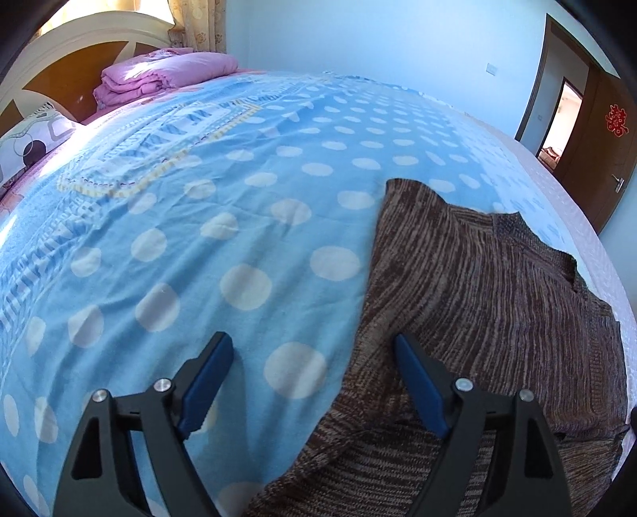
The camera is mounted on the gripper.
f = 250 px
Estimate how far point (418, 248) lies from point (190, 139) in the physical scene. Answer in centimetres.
Approximately 29.3 cm.
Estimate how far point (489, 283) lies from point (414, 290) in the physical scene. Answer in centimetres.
Approximately 7.1 cm.
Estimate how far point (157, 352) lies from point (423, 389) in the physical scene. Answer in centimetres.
Approximately 12.3 cm.
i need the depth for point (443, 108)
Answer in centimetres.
Around 65.9 cm.
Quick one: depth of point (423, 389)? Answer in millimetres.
It's roughly 73 mm from the lens.
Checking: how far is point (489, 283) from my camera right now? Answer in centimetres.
Looks like 14.0 cm.
